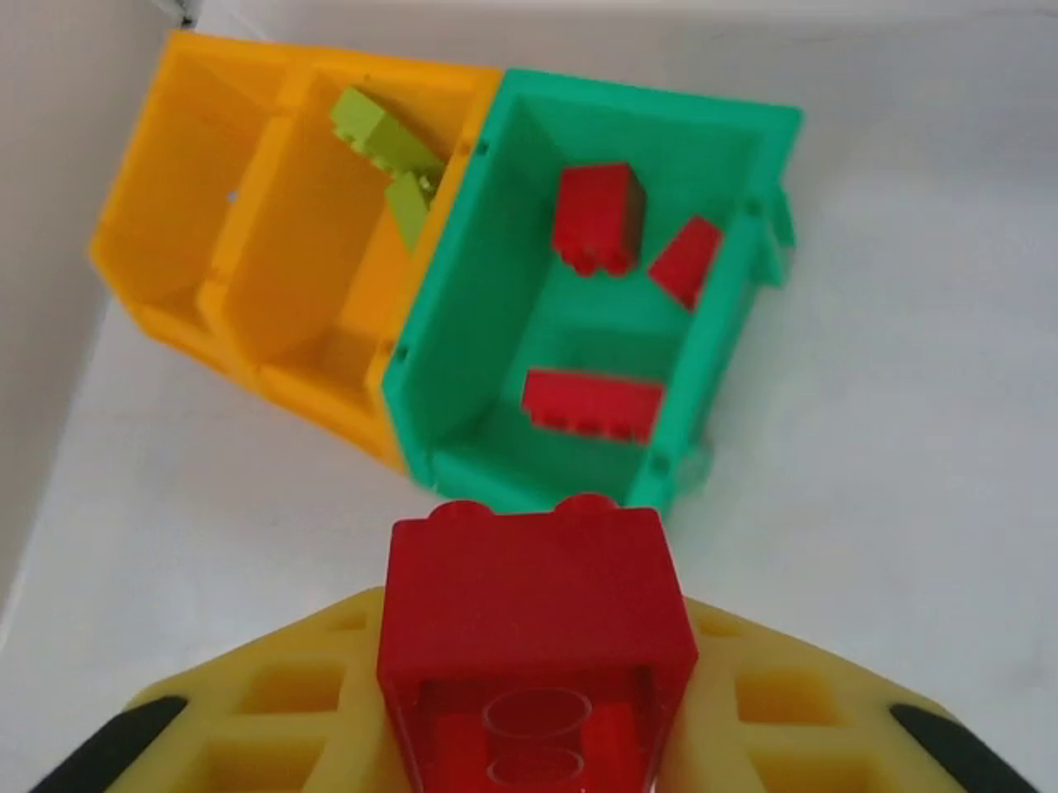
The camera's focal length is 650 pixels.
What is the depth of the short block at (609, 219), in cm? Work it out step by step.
Actual size ≈ 4.0 cm
Endpoints: (554, 219), (642, 219)
Size in pixels = 642 − 554 = 88 px
Distance from the camera = focal length × actual size ÷ size in pixels = 650 × 4.0 ÷ 88 = 29.5 cm
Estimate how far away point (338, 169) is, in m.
0.344
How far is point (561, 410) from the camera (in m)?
0.276
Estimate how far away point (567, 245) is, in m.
0.287
